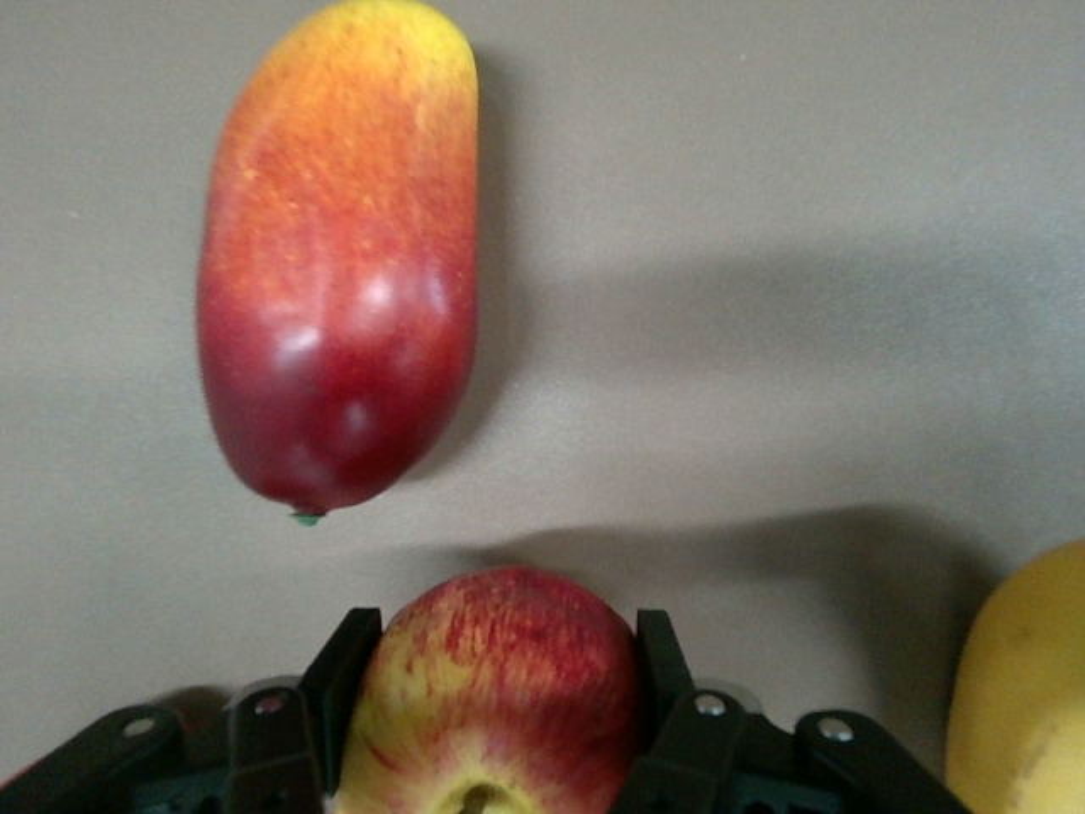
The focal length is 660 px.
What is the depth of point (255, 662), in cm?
20.7
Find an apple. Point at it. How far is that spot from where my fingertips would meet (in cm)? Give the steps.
Where the fingertips would meet: at (506, 662), depth: about 16.4 cm
Apple: at (502, 704), depth: about 12.8 cm
Ahead = object depth - fingertip depth = 12.8 - 16.4 = -3.6 cm
Right of the fingertips: about 0.1 cm
Down from the fingertips: about -0.5 cm
Distance = sqrt(ahead^2 + right^2 + down^2) = sqrt((-3.6)^2 + 0.1^2 + (-0.5)^2) = 3.6 cm
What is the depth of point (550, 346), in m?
0.186
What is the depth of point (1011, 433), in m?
0.174
